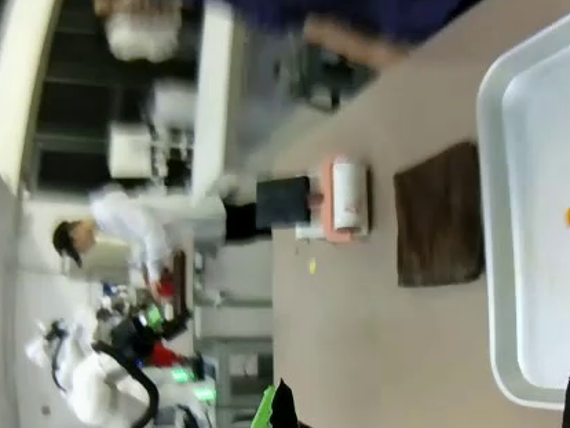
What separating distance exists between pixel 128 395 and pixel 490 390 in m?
0.737

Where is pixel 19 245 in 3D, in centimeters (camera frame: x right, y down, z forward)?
(-332.2, 34.9, 569.5)

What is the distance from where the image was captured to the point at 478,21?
54.9cm

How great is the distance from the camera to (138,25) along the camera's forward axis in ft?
17.139

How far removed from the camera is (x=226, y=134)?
1.921 meters

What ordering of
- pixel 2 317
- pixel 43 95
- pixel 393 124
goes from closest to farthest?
pixel 393 124 < pixel 2 317 < pixel 43 95

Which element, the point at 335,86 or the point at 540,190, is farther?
the point at 335,86

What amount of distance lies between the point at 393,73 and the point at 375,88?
55 millimetres

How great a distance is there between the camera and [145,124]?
6.486 metres

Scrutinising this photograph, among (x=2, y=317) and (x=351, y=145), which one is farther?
(x=2, y=317)

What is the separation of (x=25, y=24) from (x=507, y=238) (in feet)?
20.913

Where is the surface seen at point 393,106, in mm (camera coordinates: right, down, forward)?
(158, -161, 723)

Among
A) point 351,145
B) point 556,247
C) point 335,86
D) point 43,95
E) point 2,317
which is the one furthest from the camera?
point 43,95

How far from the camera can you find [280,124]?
366.4 centimetres

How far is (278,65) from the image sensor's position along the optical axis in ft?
8.542

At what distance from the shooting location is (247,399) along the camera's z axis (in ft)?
7.724

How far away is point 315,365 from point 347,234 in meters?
0.295

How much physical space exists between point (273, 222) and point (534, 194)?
1.346ft

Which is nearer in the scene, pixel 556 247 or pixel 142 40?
pixel 556 247

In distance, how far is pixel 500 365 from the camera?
0.445 m

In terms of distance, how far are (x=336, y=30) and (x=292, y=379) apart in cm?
68.8

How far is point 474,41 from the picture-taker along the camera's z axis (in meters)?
0.555

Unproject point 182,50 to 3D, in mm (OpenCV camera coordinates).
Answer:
(-1222, -1923, 5633)
